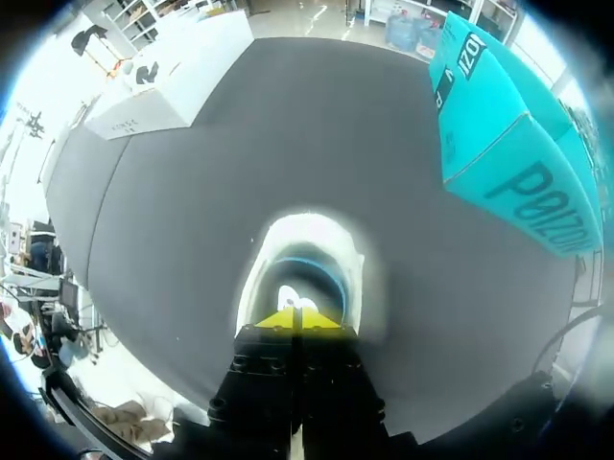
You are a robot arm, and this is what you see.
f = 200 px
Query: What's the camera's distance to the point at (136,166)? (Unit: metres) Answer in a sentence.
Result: The depth of the point at (136,166) is 0.267 metres.
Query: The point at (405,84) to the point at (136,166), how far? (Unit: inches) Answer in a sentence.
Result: The distance from the point at (405,84) to the point at (136,166) is 19.2 inches.
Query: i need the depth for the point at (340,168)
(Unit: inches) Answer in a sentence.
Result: The depth of the point at (340,168) is 8.6 inches.
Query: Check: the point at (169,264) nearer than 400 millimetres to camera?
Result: yes
